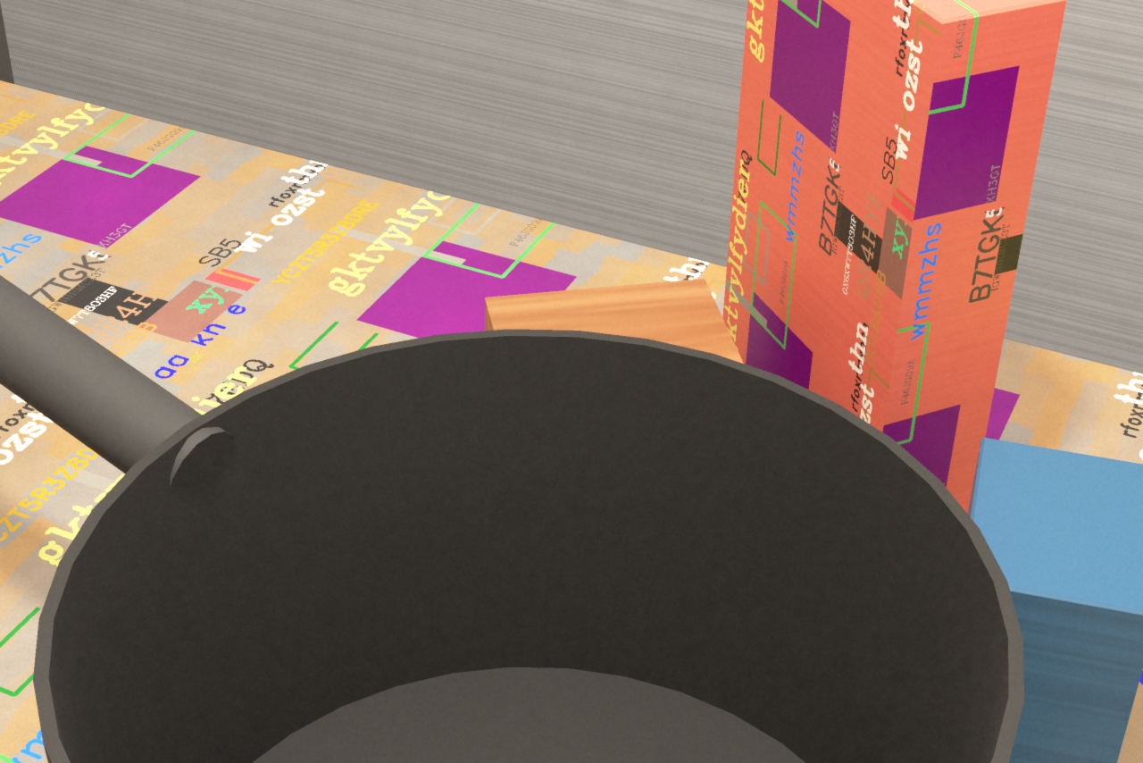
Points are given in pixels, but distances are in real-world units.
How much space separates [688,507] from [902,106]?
118 millimetres

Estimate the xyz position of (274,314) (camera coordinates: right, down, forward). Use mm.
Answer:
(-108, -24, 672)

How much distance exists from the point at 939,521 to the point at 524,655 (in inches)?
5.91

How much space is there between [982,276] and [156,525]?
23.4 centimetres

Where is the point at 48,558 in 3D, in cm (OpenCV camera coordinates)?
(-15.9, 5.4, 56.2)

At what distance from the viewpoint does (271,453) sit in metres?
0.449

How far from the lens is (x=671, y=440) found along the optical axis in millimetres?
470

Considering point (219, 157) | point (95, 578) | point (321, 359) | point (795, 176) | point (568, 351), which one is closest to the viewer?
point (95, 578)

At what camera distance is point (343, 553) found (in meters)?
0.480

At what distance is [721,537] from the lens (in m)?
0.479

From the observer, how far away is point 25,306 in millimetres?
448

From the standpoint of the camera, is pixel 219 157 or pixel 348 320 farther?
pixel 219 157

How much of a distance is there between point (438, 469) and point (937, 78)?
161 millimetres

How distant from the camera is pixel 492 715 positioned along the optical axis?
1.662 feet

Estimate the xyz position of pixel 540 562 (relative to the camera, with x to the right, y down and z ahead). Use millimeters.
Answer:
(-8, 49, 500)

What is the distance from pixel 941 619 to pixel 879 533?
2.8 centimetres

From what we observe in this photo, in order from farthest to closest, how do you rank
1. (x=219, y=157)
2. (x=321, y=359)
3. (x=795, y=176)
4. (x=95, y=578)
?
(x=219, y=157) → (x=321, y=359) → (x=795, y=176) → (x=95, y=578)

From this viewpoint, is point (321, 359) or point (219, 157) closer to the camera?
point (321, 359)

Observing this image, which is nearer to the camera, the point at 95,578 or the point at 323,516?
the point at 95,578

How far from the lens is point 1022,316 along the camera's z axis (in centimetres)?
87.6

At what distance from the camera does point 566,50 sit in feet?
2.978

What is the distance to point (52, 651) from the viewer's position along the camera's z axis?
36.8cm

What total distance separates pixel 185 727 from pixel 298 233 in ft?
0.977
